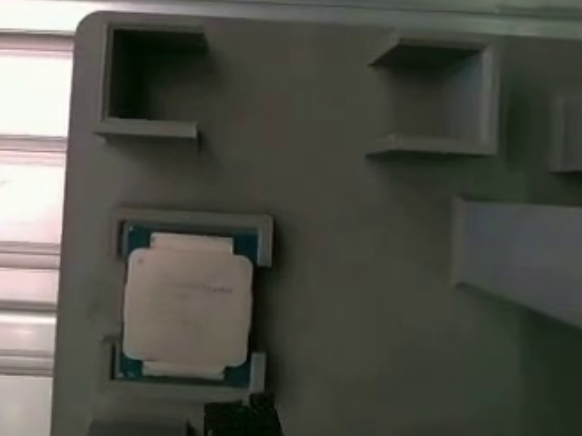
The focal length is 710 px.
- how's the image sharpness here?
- Soft and a bit blurry
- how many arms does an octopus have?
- An octopus has eight arms.
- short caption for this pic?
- CPU held in a grey fixture
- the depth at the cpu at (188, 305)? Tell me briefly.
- From the lens, the cpu at (188, 305) is about 241 mm away.
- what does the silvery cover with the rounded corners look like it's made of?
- Metal
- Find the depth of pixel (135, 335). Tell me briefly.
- The estimated depth of pixel (135, 335) from the camera is 240 mm.
